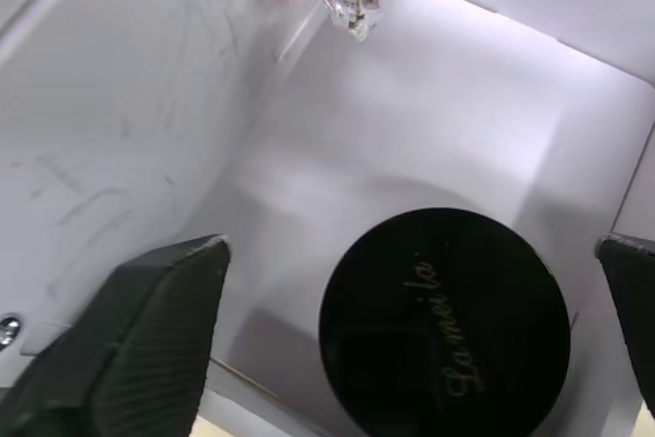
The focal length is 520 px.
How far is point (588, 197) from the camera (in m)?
0.143
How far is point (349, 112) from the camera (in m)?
0.153
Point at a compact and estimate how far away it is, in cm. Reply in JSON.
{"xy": [443, 333], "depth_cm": 8.5}
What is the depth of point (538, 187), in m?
0.145
